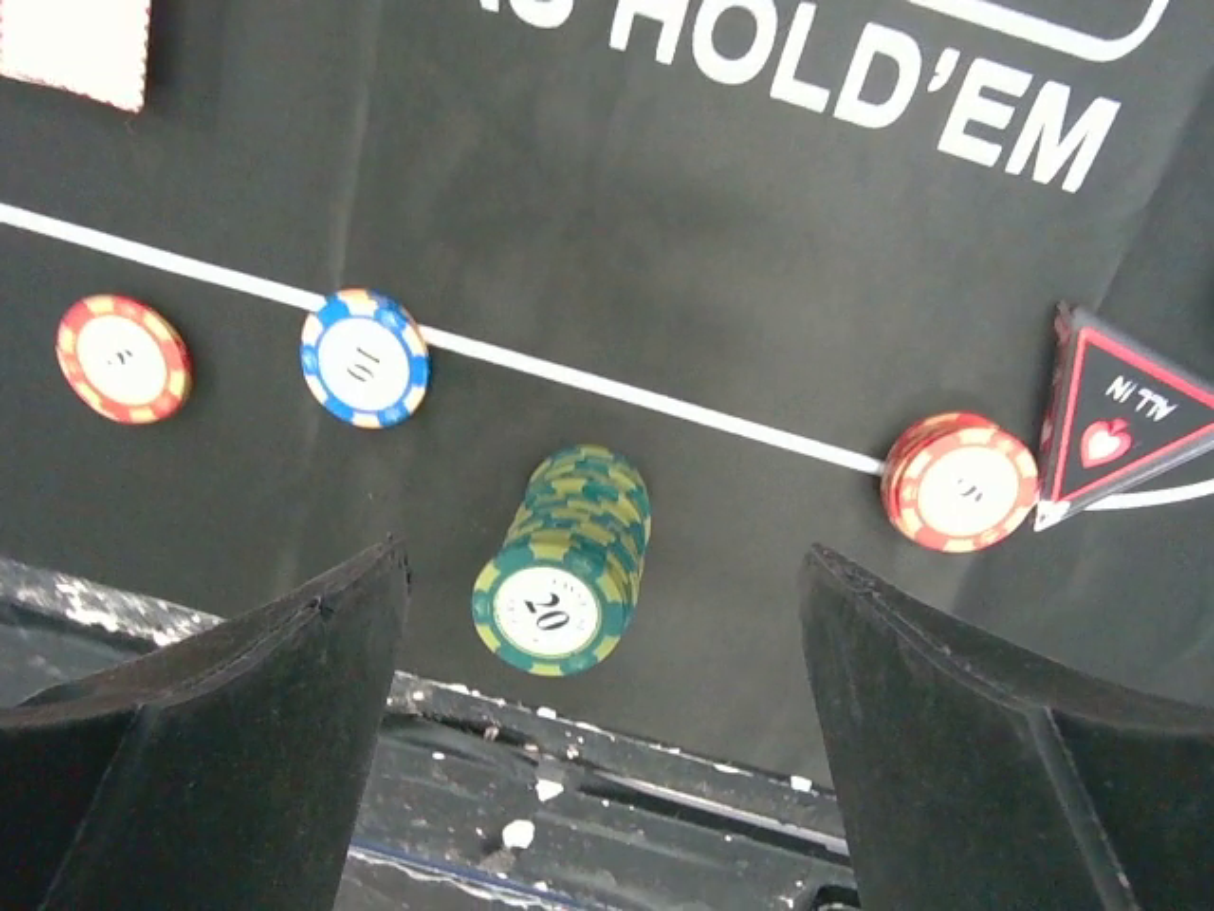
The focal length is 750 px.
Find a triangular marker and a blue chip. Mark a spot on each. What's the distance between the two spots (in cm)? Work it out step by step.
Triangular marker: pixel (1120, 407), depth ≈ 22.0 cm
Blue chip: pixel (365, 359), depth ≈ 22.8 cm
Difference in the image plane ≈ 22.8 cm
Depth difference = 22.8 − 22.0 = 0.8 cm
Distance = √(difference in the image plane² + depth difference²) = √(22.8² + 0.8²) = 22.8 cm
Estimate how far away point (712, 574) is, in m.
0.260
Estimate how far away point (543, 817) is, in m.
0.316
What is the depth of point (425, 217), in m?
0.221
